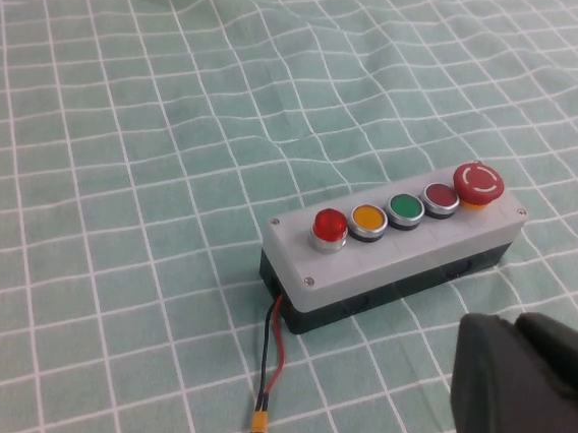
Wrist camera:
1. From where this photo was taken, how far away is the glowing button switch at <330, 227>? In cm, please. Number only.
43.7
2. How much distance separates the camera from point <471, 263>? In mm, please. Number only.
512
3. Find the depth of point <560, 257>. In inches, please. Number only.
21.6
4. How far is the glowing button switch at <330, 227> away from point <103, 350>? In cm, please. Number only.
18.9
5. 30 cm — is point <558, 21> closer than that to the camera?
No.
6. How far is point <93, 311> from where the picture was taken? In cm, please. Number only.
46.8
